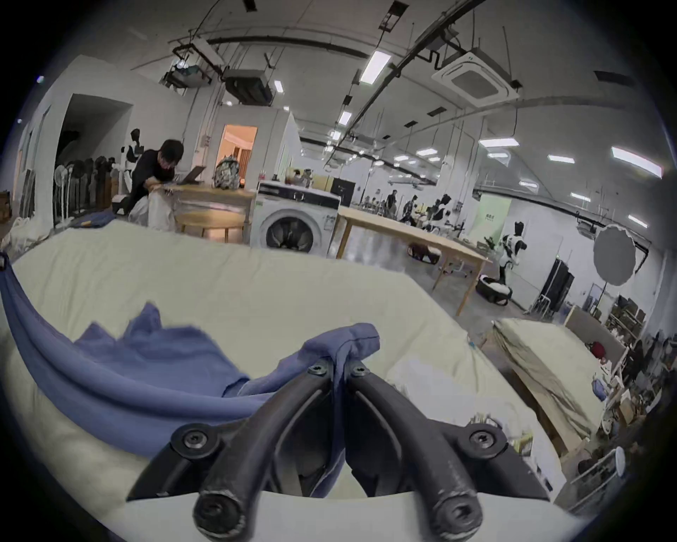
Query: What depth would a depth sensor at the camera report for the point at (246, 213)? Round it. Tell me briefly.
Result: From the viewpoint of this photo, the point at (246, 213) is 5 ft away.
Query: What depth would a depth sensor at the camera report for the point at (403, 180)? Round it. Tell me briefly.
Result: From the viewpoint of this photo, the point at (403, 180) is 24 ft away.
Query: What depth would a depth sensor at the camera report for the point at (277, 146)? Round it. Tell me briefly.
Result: From the viewpoint of this photo, the point at (277, 146) is 17 ft away.
